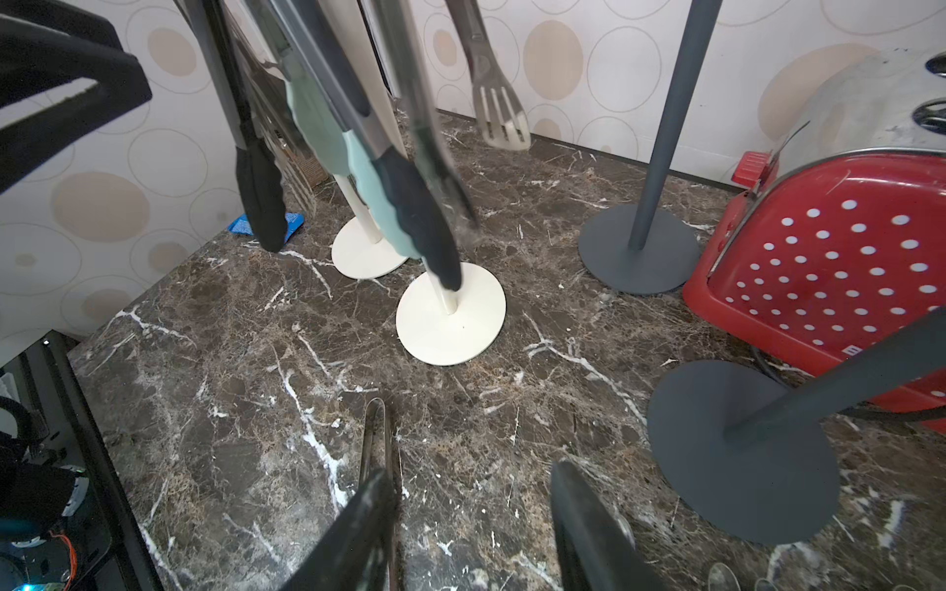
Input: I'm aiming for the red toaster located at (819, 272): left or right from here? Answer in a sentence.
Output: To bring the tool in line with the red toaster located at (819, 272), nudge it right.
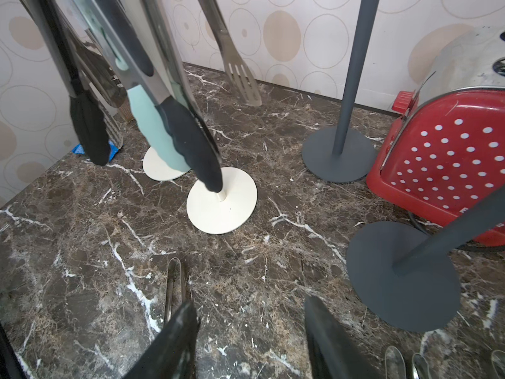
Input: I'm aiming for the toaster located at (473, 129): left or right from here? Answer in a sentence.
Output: To bring the tool in line with the toaster located at (473, 129), nudge it right.
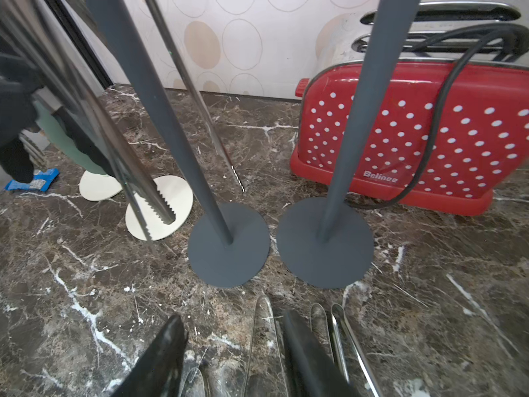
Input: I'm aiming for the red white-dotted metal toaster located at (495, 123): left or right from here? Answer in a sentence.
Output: To bring the tool in line with the red white-dotted metal toaster located at (495, 123), nudge it right.
